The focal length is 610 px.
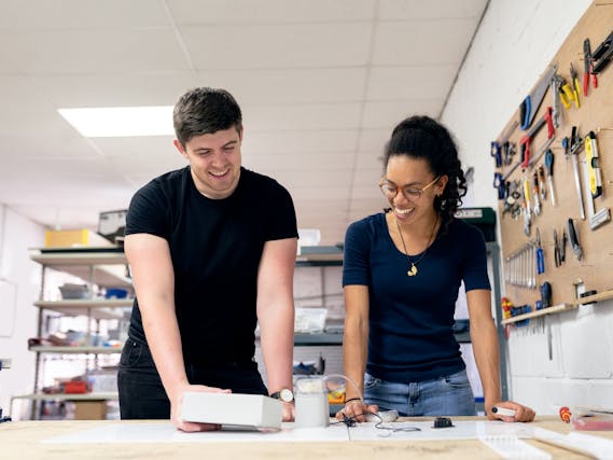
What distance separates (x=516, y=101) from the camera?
7.46 ft

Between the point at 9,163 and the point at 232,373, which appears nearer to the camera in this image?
the point at 232,373

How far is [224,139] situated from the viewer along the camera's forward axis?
4.17ft

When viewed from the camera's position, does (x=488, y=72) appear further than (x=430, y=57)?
No

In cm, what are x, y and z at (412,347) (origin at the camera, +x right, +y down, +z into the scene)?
(24, 27, 139)

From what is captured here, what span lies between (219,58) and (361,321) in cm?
225

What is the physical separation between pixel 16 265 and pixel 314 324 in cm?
472

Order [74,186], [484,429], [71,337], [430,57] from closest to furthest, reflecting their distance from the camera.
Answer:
[484,429] < [430,57] < [71,337] < [74,186]

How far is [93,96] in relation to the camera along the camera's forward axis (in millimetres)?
3694

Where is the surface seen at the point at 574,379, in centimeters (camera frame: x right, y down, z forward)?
(75, 42, 172)

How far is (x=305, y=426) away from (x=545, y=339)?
3.96ft

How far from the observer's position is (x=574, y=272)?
1654 mm

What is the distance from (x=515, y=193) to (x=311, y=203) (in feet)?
13.2

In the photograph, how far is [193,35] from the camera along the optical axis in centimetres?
301

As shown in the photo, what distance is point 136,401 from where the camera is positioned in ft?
4.36

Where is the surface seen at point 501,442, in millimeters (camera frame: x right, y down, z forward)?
(258, 280, 810)

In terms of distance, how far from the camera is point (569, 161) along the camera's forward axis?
1659 millimetres

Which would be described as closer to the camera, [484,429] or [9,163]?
[484,429]

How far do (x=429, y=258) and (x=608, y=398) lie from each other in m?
0.56

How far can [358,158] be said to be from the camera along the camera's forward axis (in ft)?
16.0

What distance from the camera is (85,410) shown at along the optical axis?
161 inches

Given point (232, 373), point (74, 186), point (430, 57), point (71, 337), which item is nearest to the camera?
point (232, 373)

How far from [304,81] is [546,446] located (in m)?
3.00
